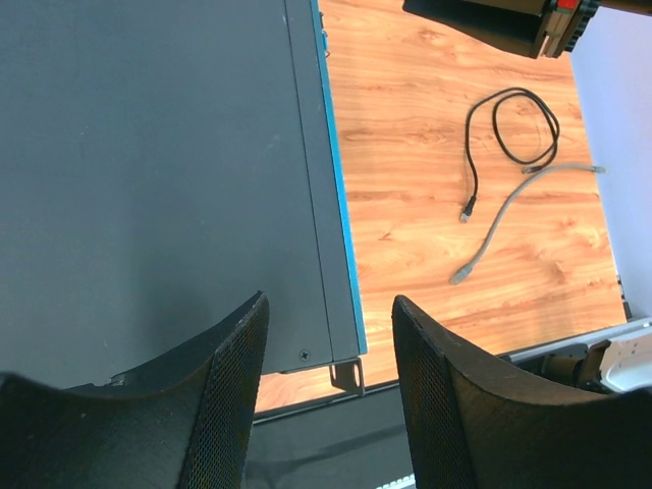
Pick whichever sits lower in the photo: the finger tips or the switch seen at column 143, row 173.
The finger tips are lower in the photo.
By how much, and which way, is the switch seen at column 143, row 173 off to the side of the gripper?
8.5 cm left, approximately.
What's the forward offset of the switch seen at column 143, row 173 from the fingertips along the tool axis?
5.9 cm in the pointing direction.
